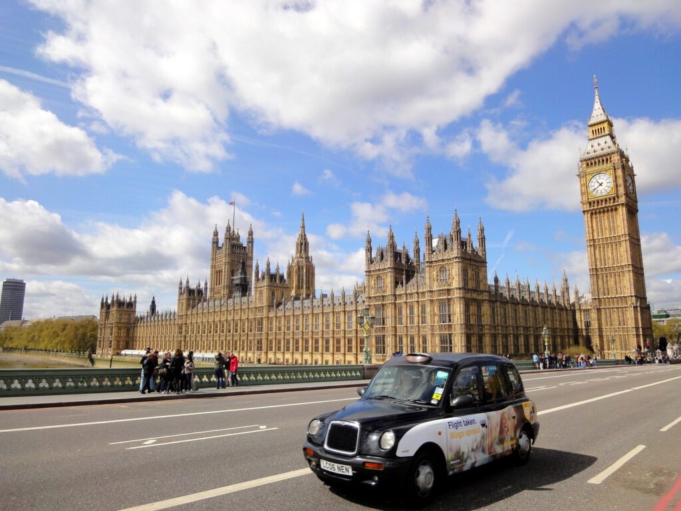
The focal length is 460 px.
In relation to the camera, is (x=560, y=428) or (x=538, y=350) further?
(x=538, y=350)

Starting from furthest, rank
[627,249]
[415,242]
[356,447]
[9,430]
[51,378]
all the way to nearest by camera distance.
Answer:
[627,249] → [415,242] → [51,378] → [9,430] → [356,447]

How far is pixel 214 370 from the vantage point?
77.0 ft

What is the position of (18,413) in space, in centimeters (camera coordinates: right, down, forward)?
(-992, 487, 1432)

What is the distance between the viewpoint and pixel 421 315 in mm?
60469

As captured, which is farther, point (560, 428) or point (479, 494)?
point (560, 428)

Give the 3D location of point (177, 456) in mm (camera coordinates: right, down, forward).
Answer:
(-2926, 3620, 8352)

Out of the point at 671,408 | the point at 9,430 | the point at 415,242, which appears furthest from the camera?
the point at 415,242

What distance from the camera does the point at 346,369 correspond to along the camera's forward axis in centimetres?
3042

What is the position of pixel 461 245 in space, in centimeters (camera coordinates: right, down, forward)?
(1512, -129, 5812)

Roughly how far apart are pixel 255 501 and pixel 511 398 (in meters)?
4.61

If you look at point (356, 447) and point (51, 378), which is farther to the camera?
point (51, 378)

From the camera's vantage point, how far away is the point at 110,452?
28.7 feet

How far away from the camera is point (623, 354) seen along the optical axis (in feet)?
251

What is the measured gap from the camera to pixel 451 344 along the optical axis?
186 feet

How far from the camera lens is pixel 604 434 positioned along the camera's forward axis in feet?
35.8

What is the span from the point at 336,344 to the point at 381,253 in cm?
1720

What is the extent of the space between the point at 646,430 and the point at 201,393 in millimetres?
16484

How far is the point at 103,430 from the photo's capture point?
11.0 meters

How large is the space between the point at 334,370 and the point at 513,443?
877 inches

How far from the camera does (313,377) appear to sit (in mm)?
28344

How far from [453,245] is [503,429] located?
170 ft

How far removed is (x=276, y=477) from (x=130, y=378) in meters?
16.4
